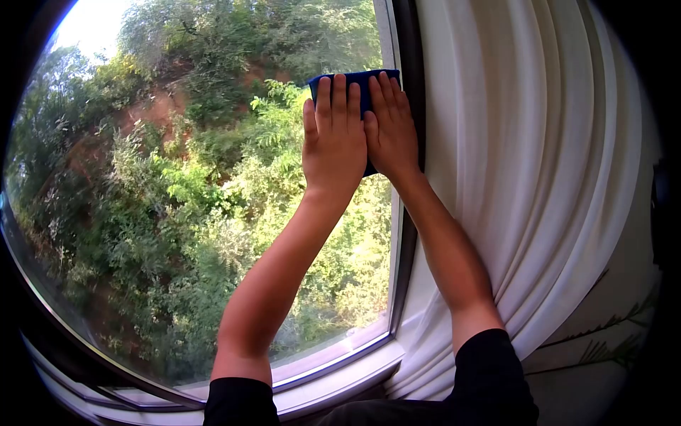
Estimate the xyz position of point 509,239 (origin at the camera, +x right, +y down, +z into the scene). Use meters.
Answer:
(0.237, 0.032, 0.224)

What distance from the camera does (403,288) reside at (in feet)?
2.083

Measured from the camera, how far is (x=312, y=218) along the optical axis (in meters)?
0.276

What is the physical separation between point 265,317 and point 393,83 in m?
0.383

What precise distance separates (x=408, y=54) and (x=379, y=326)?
1106 mm

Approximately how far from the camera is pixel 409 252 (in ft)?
1.734

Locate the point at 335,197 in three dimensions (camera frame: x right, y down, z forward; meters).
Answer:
(0.001, -0.023, 0.287)

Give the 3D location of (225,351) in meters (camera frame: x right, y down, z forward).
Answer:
(-0.152, 0.189, 0.232)

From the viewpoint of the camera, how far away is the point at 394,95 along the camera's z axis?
0.977 ft

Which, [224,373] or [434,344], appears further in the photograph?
[434,344]

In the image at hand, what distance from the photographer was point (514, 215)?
203 mm

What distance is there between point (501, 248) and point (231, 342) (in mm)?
404

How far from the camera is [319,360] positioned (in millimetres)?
893

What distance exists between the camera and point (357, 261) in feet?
16.508

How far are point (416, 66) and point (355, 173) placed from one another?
0.685ft

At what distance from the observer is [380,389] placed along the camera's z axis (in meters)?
1.145

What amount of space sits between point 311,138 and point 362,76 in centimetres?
12.3

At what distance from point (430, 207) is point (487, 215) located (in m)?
0.093

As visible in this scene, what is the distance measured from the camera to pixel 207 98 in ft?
22.979
